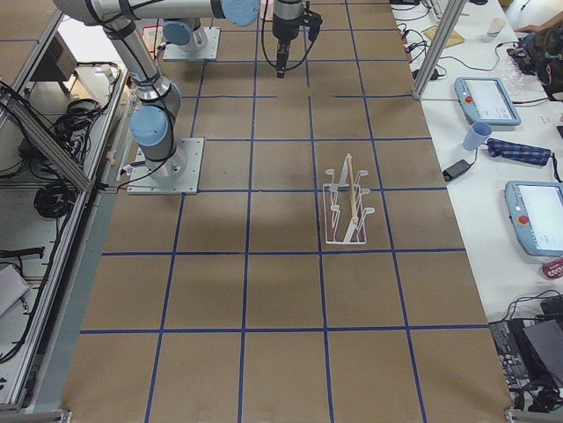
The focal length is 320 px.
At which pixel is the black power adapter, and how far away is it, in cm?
(462, 165), 130.1 cm
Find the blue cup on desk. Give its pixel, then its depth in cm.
(478, 132), 130.3 cm
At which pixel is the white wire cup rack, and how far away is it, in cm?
(344, 212), 112.6 cm
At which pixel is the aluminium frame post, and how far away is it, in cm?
(451, 18), 109.8 cm
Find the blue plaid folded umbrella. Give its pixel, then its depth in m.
(499, 149), 1.325 m
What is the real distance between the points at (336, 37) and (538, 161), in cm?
106.1
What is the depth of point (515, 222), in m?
1.16
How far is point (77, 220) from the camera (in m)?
1.90
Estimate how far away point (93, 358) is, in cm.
90.9
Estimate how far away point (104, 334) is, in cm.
94.0
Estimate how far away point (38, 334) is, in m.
1.58
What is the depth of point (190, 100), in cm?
140.7
